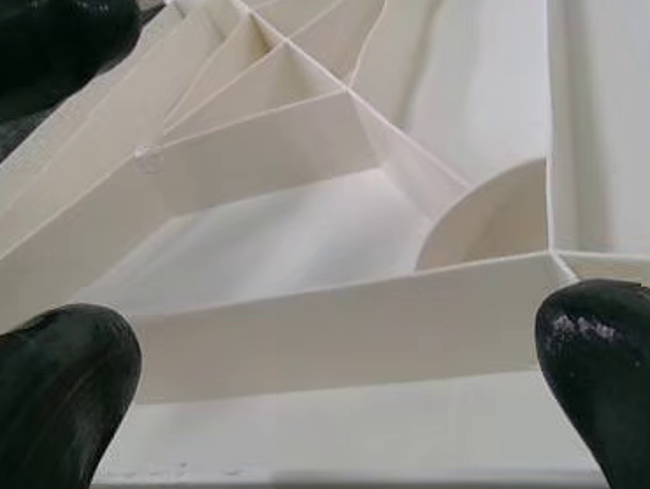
the spot at pixel 253,479 depth estimate: 128 millimeters
depth diff the spot at pixel 311,204 - the spot at pixel 329,477: 133 millimeters
the spot at pixel 58,51 vs the spot at pixel 325,210 nearer: the spot at pixel 58,51
depth reading for the spot at pixel 195,204: 290 millimeters
depth reading for the spot at pixel 215,164: 281 millimeters
straight-line distance the spot at pixel 329,477 to the spot at pixel 58,51: 104 millimeters
